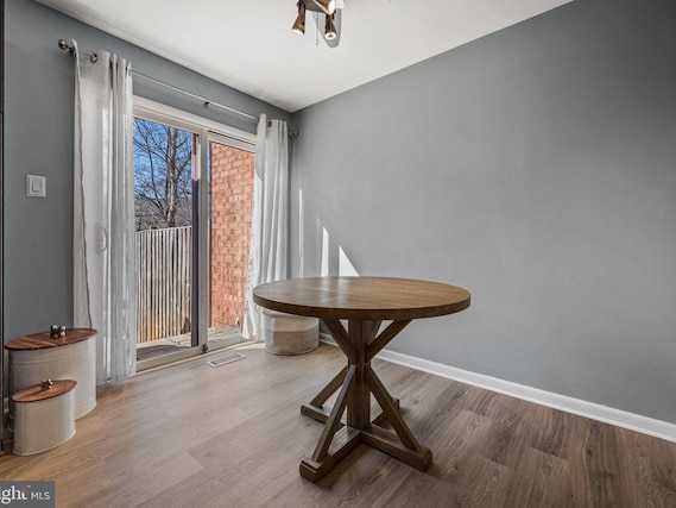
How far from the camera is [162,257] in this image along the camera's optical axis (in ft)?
9.35

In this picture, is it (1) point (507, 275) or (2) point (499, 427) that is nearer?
(2) point (499, 427)

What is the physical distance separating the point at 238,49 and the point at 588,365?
3.26 m

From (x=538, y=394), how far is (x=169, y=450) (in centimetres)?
216

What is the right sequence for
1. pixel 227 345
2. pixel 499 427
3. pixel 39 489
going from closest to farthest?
pixel 39 489 → pixel 499 427 → pixel 227 345

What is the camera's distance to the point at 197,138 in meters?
2.88

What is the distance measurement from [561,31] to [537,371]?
2152mm

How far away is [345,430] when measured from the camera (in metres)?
1.62

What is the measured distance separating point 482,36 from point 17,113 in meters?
3.02

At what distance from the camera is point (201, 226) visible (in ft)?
9.45

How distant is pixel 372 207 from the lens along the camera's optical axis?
2.89 meters

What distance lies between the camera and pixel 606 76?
1.76m

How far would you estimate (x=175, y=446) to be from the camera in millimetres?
1611

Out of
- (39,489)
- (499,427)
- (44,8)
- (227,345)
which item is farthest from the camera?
(227,345)

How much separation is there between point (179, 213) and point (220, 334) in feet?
4.05

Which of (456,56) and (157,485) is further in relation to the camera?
(456,56)

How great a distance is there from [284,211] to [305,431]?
2.24 meters

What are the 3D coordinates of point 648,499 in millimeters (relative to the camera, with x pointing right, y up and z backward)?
(1256, -990, -1225)

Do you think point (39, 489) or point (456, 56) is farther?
point (456, 56)

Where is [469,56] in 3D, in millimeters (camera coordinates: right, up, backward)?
(978, 1457, -2298)

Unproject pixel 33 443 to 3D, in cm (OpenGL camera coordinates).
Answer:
(-143, -89, -158)

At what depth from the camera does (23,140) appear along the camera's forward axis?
77.9 inches

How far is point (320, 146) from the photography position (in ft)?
10.9
